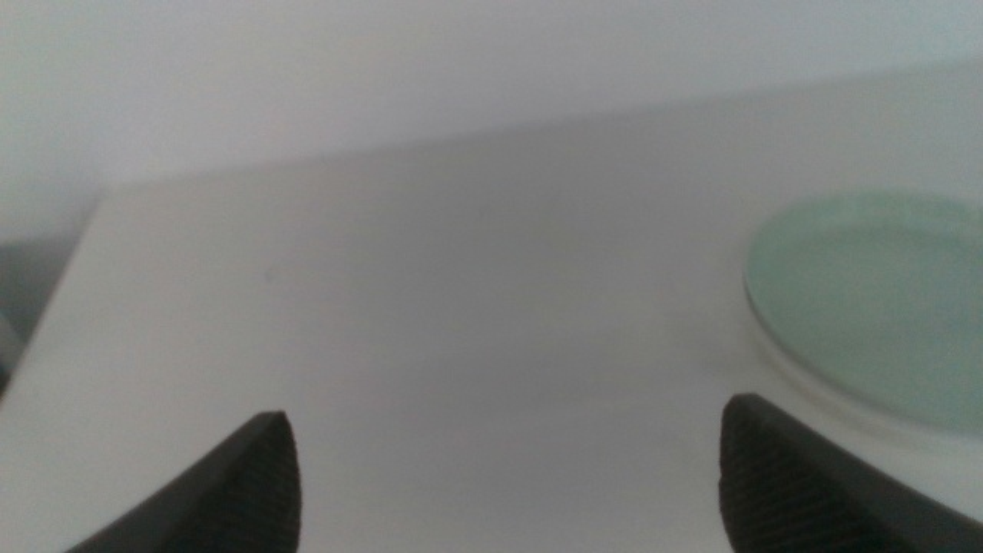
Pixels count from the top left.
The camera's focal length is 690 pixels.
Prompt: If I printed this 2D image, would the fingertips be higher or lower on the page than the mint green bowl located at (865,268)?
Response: The fingertips are lower in the 2D image.

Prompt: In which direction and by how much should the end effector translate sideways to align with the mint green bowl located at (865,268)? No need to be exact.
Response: I'd say 0.24 m to the right.

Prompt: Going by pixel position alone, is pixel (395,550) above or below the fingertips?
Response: Pixel (395,550) appears below the fingertips in the camera image.

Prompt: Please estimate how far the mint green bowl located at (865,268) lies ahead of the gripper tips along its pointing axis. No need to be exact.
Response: Around 0.32 m to go.

